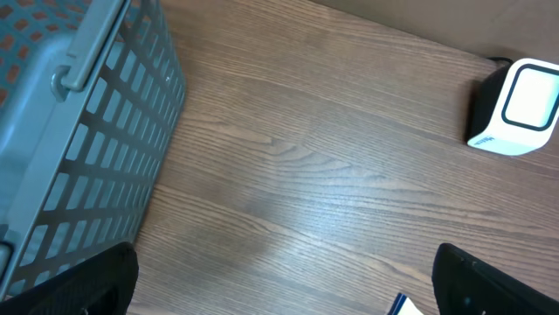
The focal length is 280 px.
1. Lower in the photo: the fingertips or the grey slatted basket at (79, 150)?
In the photo, the fingertips appear lower than the grey slatted basket at (79, 150).
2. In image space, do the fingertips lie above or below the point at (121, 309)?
The fingertips appear above the point at (121, 309) in the shot.
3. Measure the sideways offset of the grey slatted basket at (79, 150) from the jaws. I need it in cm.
Approximately 14.5 cm to the left.
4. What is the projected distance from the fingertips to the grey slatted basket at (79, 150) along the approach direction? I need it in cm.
About 11.4 cm.
